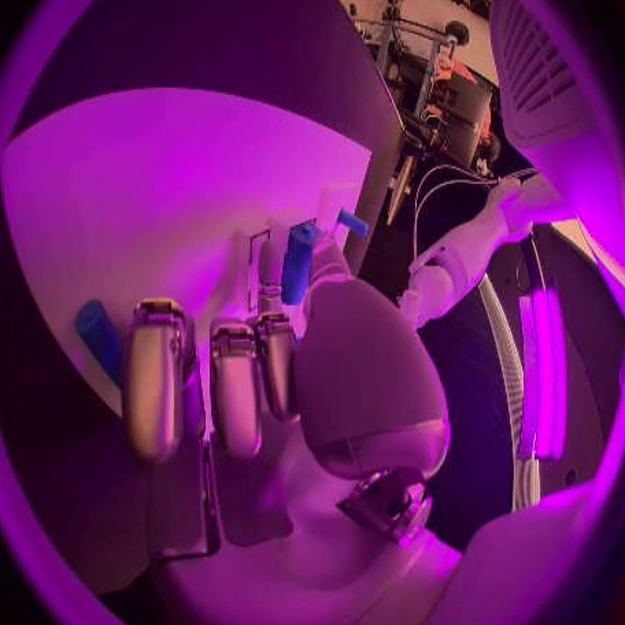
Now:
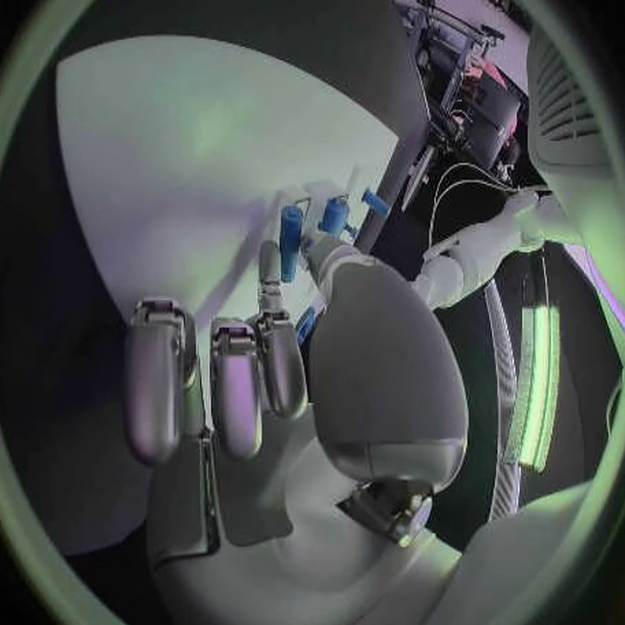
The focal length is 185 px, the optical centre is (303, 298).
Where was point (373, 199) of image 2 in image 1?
[348, 219]
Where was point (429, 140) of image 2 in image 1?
[406, 150]
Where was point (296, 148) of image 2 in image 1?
[247, 179]
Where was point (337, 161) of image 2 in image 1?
[301, 185]
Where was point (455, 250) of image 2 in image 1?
[441, 255]
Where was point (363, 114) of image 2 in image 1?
[326, 131]
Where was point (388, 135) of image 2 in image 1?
[361, 152]
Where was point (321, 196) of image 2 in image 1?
[282, 227]
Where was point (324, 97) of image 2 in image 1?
[273, 120]
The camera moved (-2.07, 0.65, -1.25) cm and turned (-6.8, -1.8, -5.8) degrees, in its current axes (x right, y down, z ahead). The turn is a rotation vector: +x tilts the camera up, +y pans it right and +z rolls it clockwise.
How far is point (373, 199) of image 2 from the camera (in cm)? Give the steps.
Match in image 1: (348, 219)
Lens distortion: too large to triangulate
Depth by eye ≈ 24.0 cm
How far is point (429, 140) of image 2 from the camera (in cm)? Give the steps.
Match in image 1: (406, 150)
Lens distortion: too large to triangulate
Depth by eye ≈ 49.4 cm
